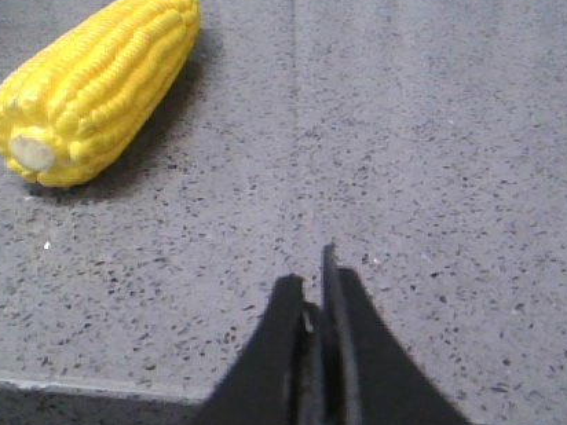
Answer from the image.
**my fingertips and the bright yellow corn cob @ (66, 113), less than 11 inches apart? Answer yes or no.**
yes

